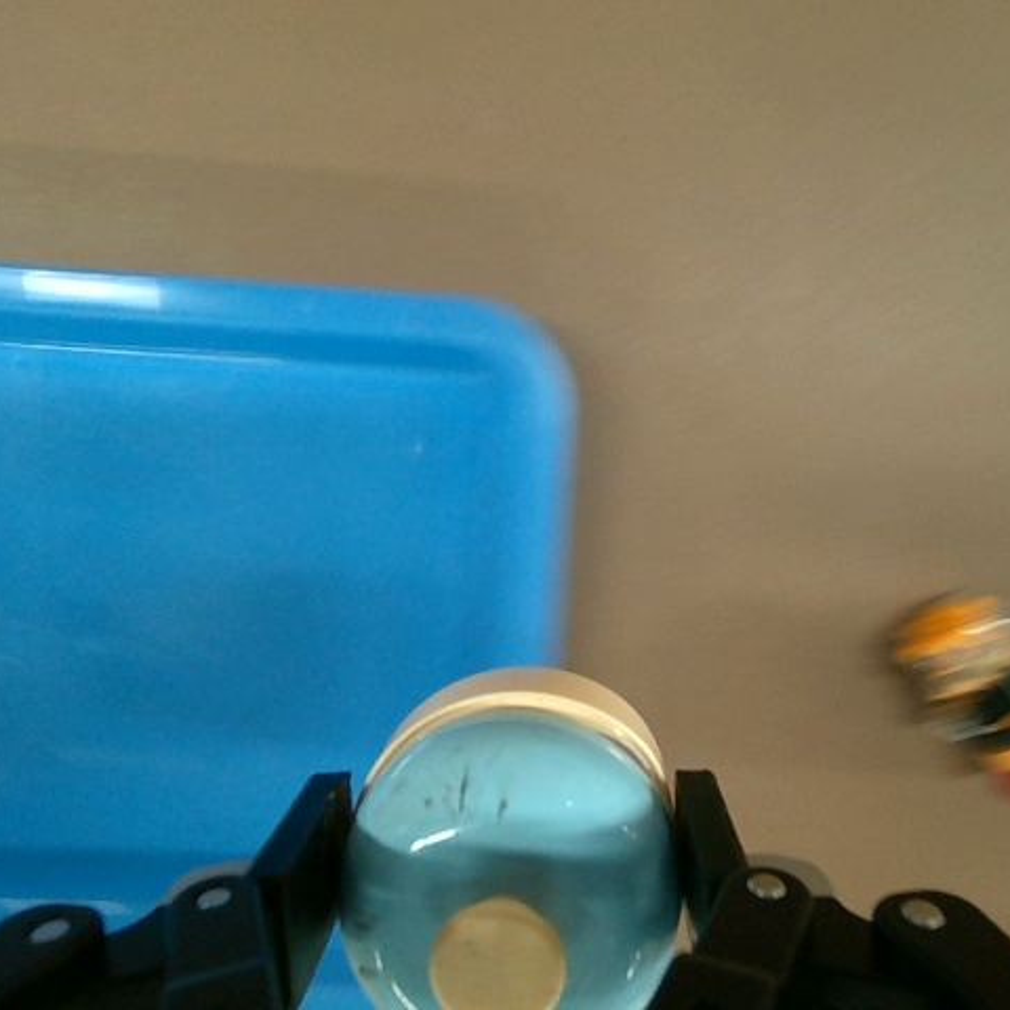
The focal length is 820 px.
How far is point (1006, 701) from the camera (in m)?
0.292
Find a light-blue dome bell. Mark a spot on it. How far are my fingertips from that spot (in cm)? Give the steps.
Where the fingertips would meet: at (511, 804), depth ≈ 16.4 cm
Light-blue dome bell: at (506, 779), depth ≈ 12.9 cm
Forward = object depth - fingertip depth = 12.9 - 16.4 = -3.5 cm
Right of the fingertips ≈ 0.2 cm
Down from the fingertips ≈ -1.7 cm
Total distance = √(forward² + right² + down²) = √((-3.5)² + 0.2² + (-1.7)²) = 3.9 cm
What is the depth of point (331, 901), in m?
0.140
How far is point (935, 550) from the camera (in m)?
0.313
